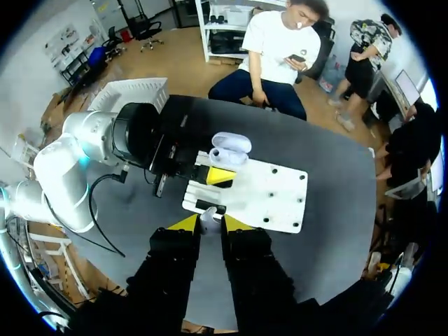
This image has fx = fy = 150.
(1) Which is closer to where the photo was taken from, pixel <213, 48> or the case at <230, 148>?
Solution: The case at <230, 148>.
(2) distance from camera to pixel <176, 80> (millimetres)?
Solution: Approximately 1587 millimetres.
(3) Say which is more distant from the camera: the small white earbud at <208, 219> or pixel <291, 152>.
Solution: Pixel <291, 152>.
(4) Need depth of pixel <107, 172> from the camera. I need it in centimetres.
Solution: Approximately 39.0 centimetres.
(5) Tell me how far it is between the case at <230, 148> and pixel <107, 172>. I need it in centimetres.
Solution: Approximately 42.6 centimetres.
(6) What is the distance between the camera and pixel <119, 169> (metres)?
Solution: Approximately 0.390 metres.
